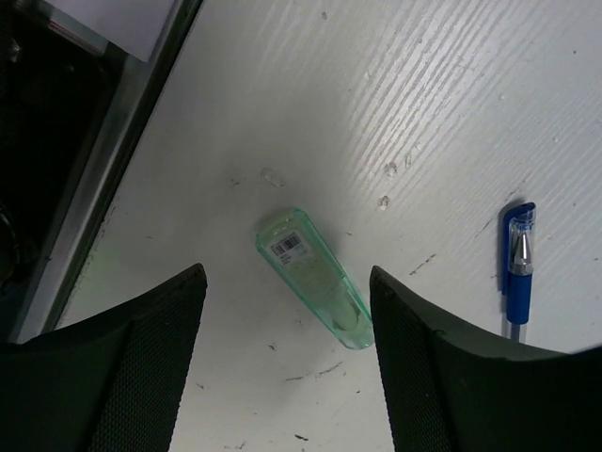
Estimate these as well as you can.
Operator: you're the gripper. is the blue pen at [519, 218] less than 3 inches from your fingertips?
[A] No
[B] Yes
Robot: A
